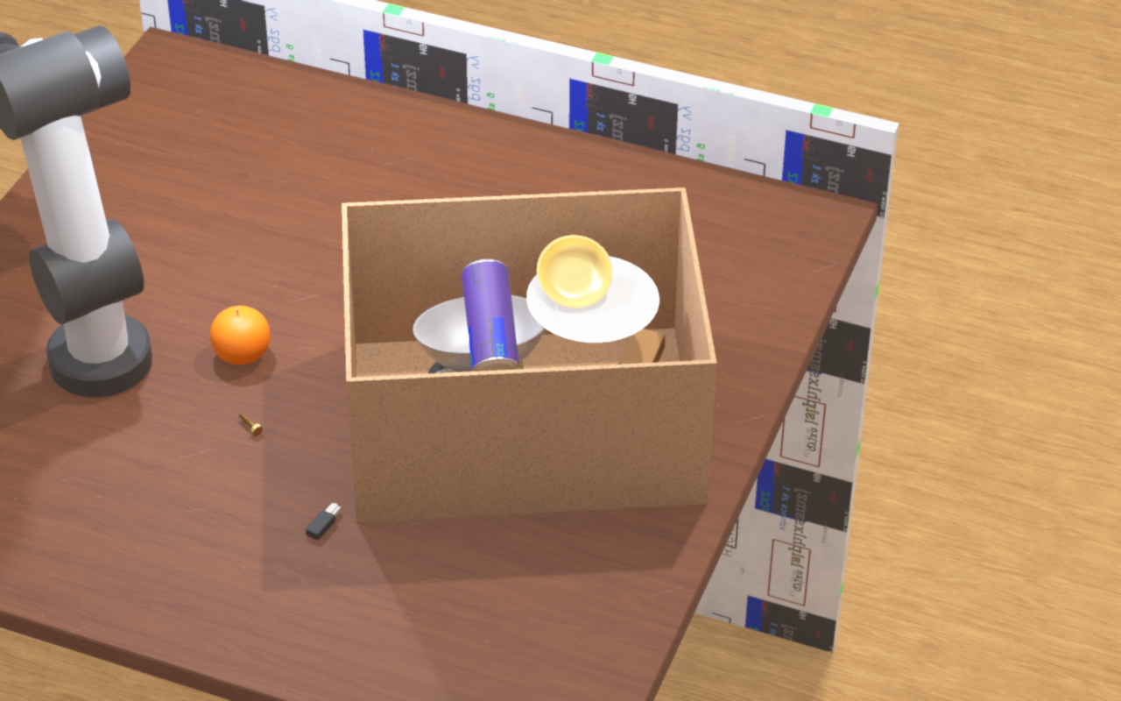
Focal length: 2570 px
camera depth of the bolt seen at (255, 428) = 10 ft
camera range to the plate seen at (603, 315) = 10 ft
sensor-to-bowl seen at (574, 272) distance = 10 ft
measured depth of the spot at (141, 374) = 10 ft
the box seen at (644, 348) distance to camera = 10 ft
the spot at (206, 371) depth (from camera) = 10 ft
